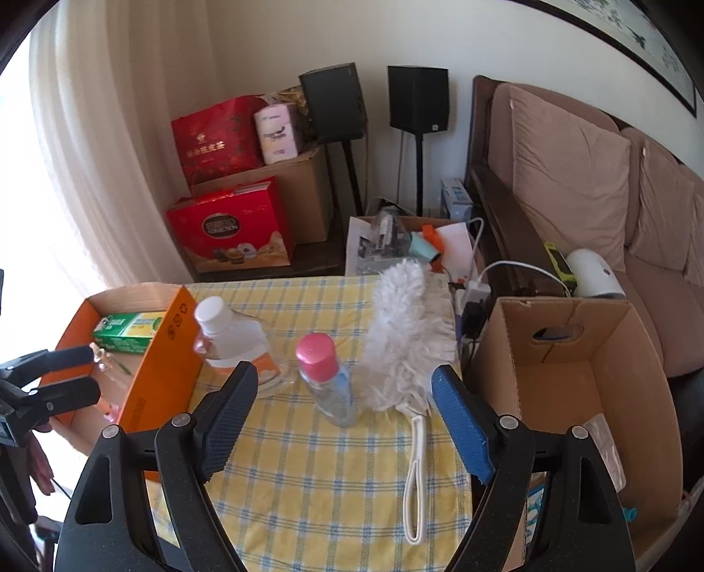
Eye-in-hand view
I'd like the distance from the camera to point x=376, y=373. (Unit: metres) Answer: Roughly 0.241 m.
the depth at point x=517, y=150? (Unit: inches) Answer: 25.0 in.
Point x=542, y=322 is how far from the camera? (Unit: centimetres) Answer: 28.8 cm.
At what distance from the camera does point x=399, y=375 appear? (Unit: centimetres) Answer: 23.8 cm.
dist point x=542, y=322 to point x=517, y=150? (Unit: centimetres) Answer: Somewhere around 62.4 cm.
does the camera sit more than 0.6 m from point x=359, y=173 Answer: yes
